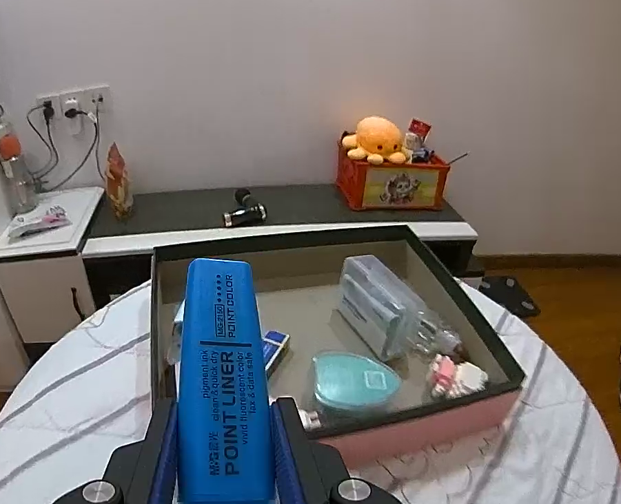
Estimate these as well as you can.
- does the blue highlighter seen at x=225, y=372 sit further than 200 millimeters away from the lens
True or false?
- False.
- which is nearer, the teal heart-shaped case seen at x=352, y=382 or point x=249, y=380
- Point x=249, y=380.
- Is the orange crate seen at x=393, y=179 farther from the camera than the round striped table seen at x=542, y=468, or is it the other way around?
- The orange crate.
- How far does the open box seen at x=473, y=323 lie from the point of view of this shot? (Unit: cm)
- 36.4 centimeters.
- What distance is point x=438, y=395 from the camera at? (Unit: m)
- 0.327 meters.
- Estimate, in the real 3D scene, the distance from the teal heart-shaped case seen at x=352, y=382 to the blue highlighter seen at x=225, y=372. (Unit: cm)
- 21.4 centimeters.
